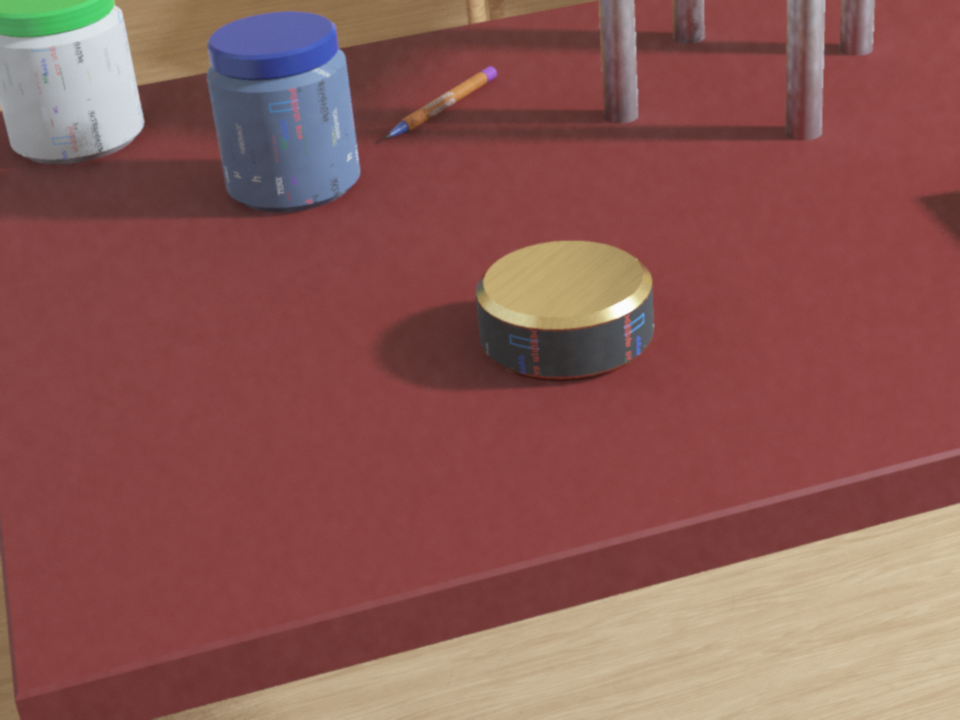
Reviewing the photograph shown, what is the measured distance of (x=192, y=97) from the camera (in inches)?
44.69

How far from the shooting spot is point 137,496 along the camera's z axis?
728 mm

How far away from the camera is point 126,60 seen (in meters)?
1.051

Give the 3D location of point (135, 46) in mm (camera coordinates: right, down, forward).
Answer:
(-671, -611, 3221)

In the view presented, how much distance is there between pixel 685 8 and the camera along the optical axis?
1.133 m

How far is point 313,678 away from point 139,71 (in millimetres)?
1782

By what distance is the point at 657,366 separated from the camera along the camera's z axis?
0.785 m

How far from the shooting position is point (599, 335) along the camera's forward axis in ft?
2.512

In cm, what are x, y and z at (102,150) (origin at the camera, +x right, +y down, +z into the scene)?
(-24.0, -13.3, 105.0)

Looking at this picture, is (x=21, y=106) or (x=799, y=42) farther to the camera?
(x=21, y=106)

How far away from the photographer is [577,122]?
1.043m

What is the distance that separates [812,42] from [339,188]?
0.288 m

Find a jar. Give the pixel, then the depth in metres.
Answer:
[282, 111], 0.927 metres

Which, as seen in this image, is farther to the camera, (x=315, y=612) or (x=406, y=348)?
(x=406, y=348)

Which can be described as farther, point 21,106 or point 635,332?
point 21,106

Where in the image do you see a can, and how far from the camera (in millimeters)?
(565, 310), 767 millimeters

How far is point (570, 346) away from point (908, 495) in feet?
0.544

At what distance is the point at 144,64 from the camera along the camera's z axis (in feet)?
10.269

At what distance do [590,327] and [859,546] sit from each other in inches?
40.65
